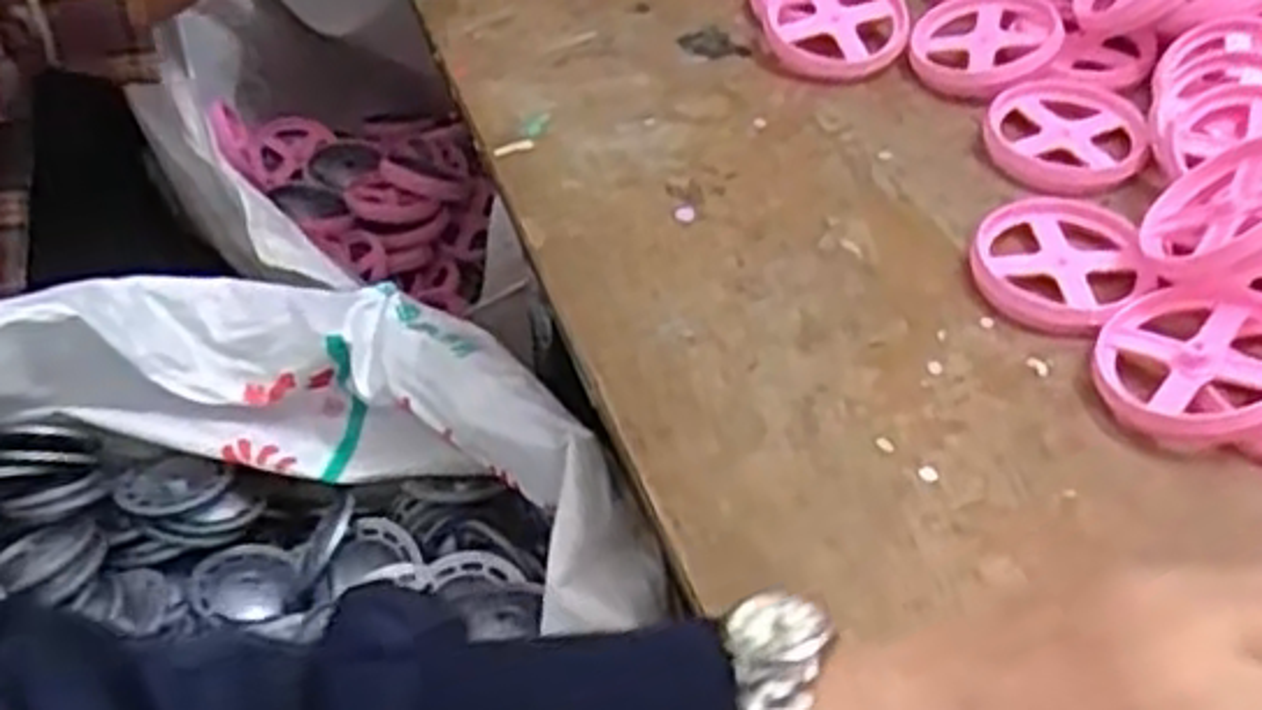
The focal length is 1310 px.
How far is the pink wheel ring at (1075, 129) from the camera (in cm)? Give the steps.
Endpoints: (981, 136), (1148, 136)
Real span ≈ 6.9 cm
Span in pixels = 1148 − 981 = 167 px
Depth = focal length × real span ÷ span in pixels = 1310 × 6.9 ÷ 167 = 54.1 cm
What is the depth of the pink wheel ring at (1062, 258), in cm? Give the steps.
Endpoints: (971, 277), (1157, 278)
Real span ≈ 6.8 cm
Span in pixels = √((1157 − 971)² + (278 − 277)²) = 186 px
Depth = focal length × real span ÷ span in pixels = 1310 × 6.8 ÷ 186 = 47.9 cm
